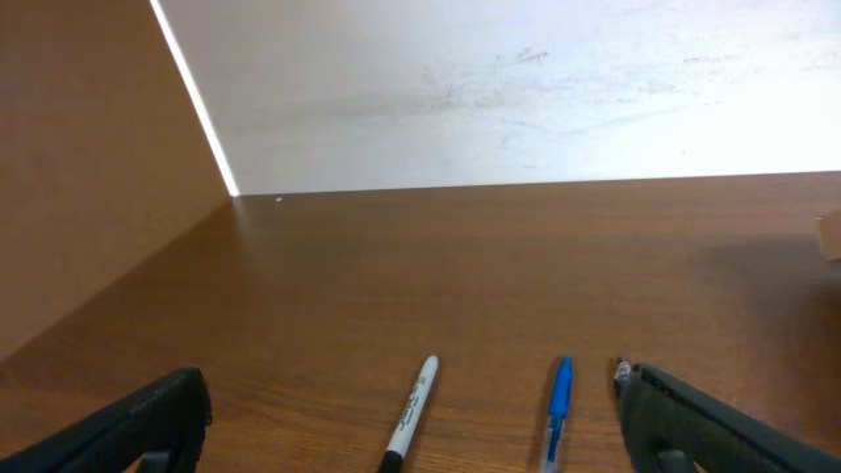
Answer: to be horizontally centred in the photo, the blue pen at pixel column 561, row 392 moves left.
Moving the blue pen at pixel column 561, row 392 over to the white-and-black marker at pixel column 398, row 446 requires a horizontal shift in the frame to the left.
